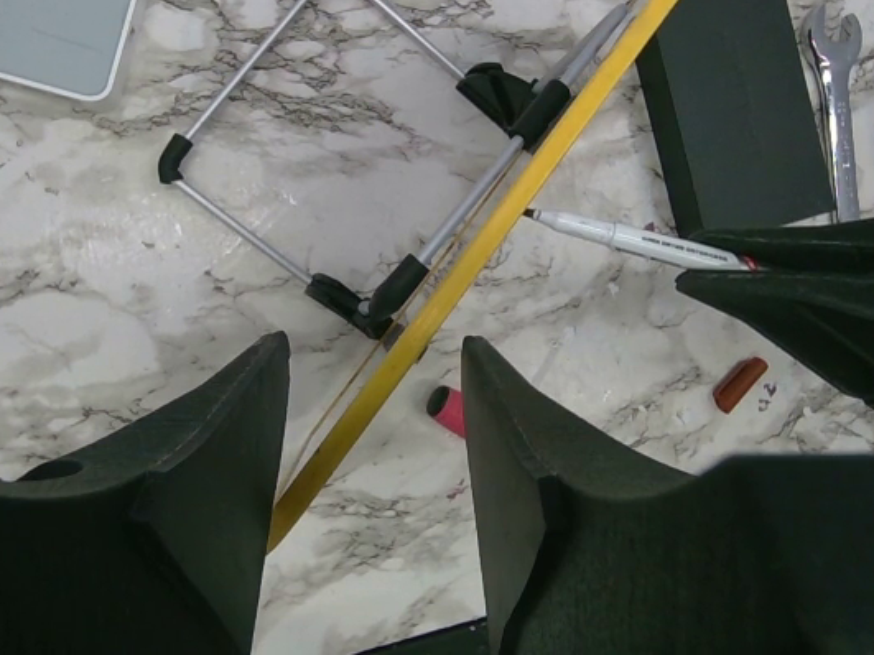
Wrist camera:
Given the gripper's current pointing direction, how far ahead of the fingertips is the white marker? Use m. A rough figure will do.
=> About 0.07 m.
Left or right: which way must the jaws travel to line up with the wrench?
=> Right.
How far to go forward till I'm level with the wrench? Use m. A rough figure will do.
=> About 0.30 m.
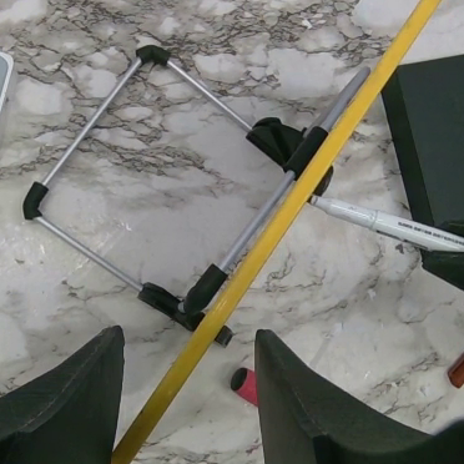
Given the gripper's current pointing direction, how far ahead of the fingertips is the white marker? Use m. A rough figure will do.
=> About 0.07 m.
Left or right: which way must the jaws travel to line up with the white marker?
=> Right.
